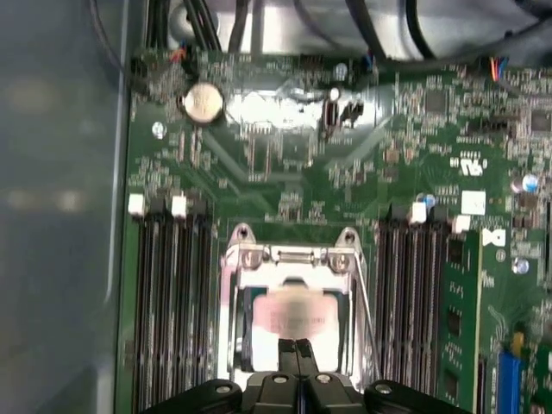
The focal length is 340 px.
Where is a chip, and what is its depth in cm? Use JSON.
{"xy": [435, 98], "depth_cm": 18.2}
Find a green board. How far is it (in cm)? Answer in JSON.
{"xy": [424, 140], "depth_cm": 18.1}
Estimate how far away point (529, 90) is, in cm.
18.2
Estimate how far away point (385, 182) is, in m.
0.181
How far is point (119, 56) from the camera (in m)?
0.170
